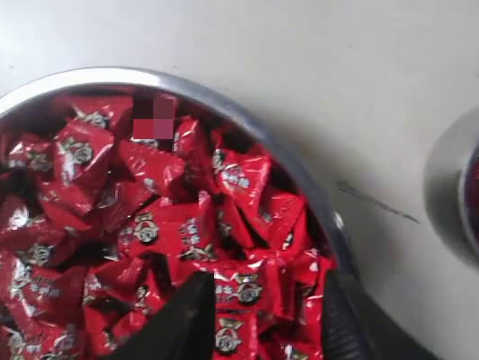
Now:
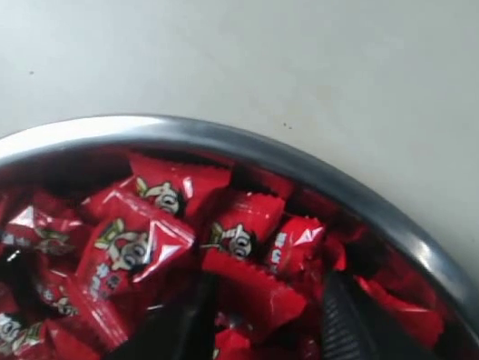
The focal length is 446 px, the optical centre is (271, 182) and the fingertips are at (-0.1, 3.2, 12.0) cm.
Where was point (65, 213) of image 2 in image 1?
[41, 140]
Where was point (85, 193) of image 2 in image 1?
[54, 131]
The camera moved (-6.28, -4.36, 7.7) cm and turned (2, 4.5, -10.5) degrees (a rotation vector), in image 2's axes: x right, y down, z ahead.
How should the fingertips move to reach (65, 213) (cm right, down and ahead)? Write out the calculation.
Match in image 1: (41, 140)
Lens distortion: small
Corrected for the turn = (41, 140) rotated by (-2, -4.5, 10.5) degrees = (7, 108)
Shift in y = 108 - 213 = -105 px
Pixels from centre = 108 - 182 = -74 px
Depth = (focal length · move down - pixels from centre · move ahead) / shift = (446 · (-4.36) - (-74) · 7.7) / (-105) = (-1944.56 - (-569.8)) / (-105) = -1374.76 / (-105) = 13.1 cm
Right of the camera = (x - centre x) · depth / focal length = (65 - 271) · 13.1 / 446 = -6.1 cm
Down from the camera = (y - centre y) · depth / focal length = (213 - 182) · 13.1 / 446 = 0.9 cm
From the fingertips = (right, down, depth) - fingertips = (-6.1, 0.9, 13.1) - (-0.1, 3.2, 12.0) = (-6.0, -2.3, 1.1) cm
Is that point where the fingertips would close? no
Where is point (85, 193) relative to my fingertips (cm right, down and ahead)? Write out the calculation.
Match in image 1: (54, 131)
Lens distortion: small
Corrected for the turn = (54, 131) rotated by (-2, -4.5, 10.5) degrees = (23, 102)
Shift in y = 102 - 193 = -91 px
Pixels from centre = 102 - 182 = -80 px
Depth = (focal length · move down - pixels from centre · move ahead) / shift = (446 · (-4.36) - (-80) · 7.7) / (-91) = (-1944.56 - (-616)) / (-91) = -1328.56 / (-91) = 14.6 cm
Right of the camera = (x - centre x) · depth / focal length = (85 - 271) · 14.6 / 446 = -6.1 cm
Down from the camera = (y - centre y) · depth / focal length = (193 - 182) · 14.6 / 446 = 0.4 cm
From the fingertips = (right, down, depth) - fingertips = (-6.1, 0.4, 14.6) - (-0.1, 3.2, 12.0) = (-6.0, -2.8, 2.6) cm
Is that point where the fingertips would close? no
